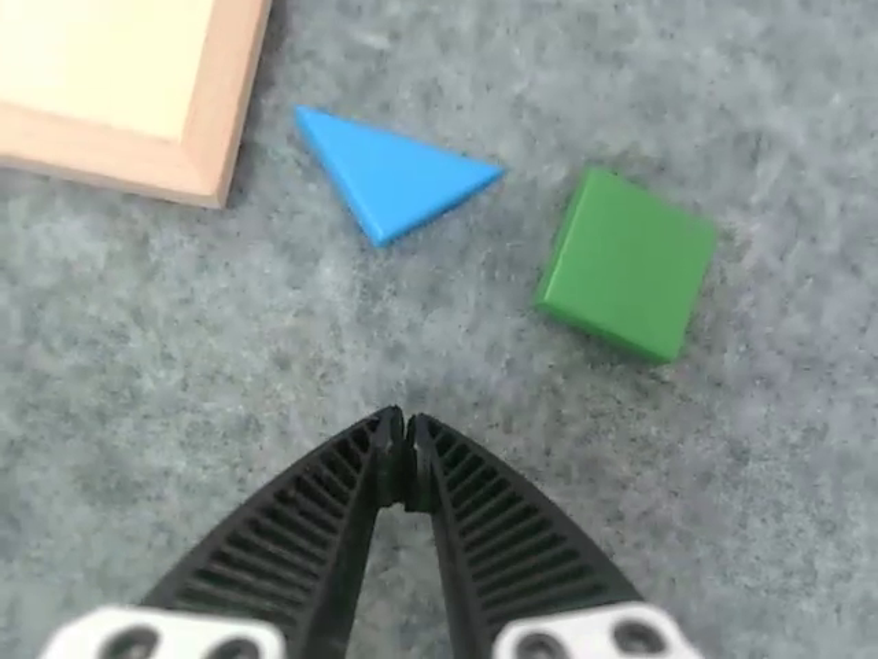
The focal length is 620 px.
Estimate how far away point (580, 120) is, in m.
0.158
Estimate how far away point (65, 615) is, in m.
0.122
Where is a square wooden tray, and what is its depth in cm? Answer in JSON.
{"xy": [126, 92], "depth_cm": 13.3}
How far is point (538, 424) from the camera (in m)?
0.146
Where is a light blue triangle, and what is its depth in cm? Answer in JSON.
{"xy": [398, 181], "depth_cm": 13.7}
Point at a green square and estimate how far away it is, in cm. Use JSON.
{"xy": [623, 275], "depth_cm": 14.4}
